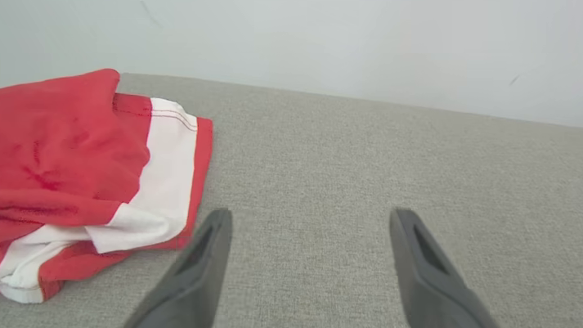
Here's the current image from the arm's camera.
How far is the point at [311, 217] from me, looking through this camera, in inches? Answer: 10.9 in
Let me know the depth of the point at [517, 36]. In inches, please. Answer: 22.6 in
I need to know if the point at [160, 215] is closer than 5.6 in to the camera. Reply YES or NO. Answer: NO
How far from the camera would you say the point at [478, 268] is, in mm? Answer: 255 mm
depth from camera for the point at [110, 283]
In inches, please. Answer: 8.9 in
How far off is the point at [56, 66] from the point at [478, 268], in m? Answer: 0.654 m
